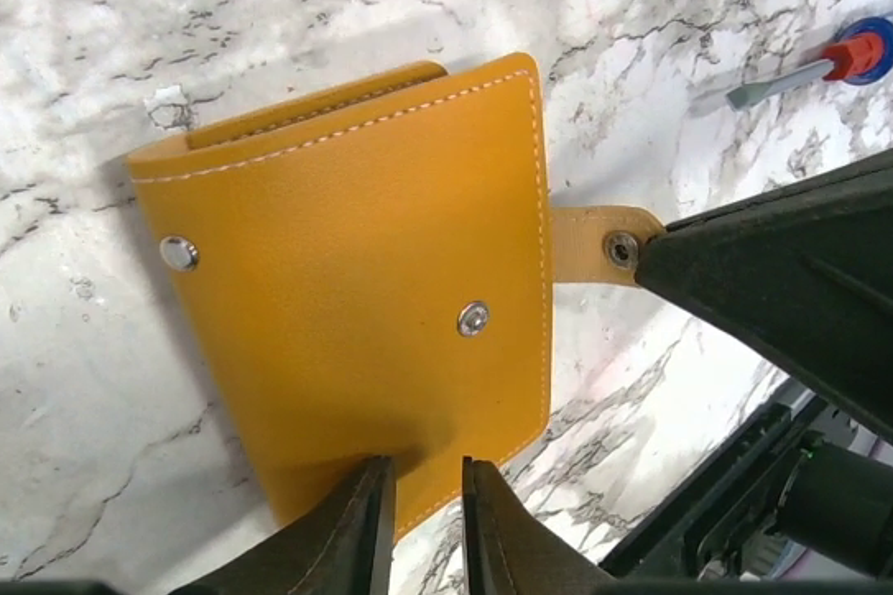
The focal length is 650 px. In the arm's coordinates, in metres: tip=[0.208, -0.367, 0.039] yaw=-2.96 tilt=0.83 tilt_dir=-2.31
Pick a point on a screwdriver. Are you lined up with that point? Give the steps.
Screwdriver: pixel (872, 46)
Spot straight below the gripper: (405, 461)
Gap right in the image ~ 0.221 m
Gap up in the image ~ 0.101 m
Image right, in the arm's axes = (cos(yaw), sin(yaw)) = (cos(-2.96), sin(-2.96)) = (-0.984, -0.181)
Image up, in the arm's axes = (-sin(yaw), cos(yaw)) = (0.181, -0.984)
Move = gap right * image right + gap up * image up = 0.221 * (-0.984, -0.181) + 0.101 * (0.181, -0.984) = (-0.199, -0.139) m
New position = tip + move = (0.208, -0.367) + (-0.199, -0.139) = (0.009, -0.506) m
Distance to move = sqrt((-0.199)**2 + (-0.139)**2) = 0.243 m
Lined up (within 0.02 m)? 0.243 >= 0.02, so no
